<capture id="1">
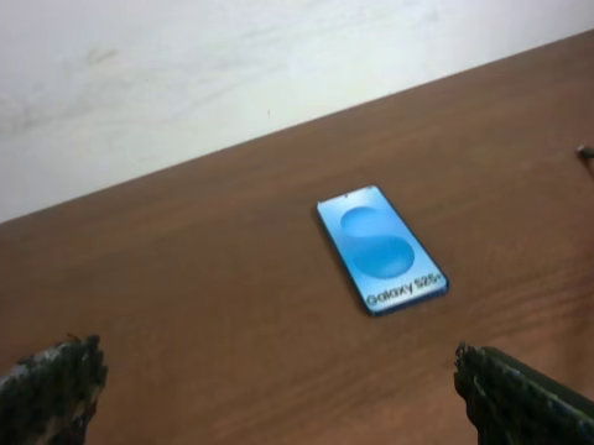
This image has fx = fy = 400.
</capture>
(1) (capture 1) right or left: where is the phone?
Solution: Right
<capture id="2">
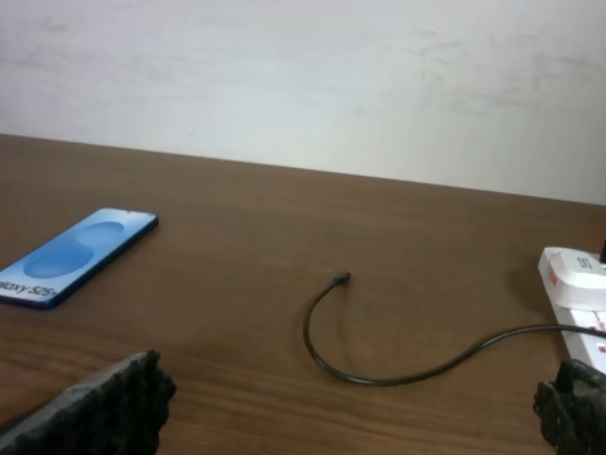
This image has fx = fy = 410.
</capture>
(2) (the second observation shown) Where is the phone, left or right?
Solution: Left
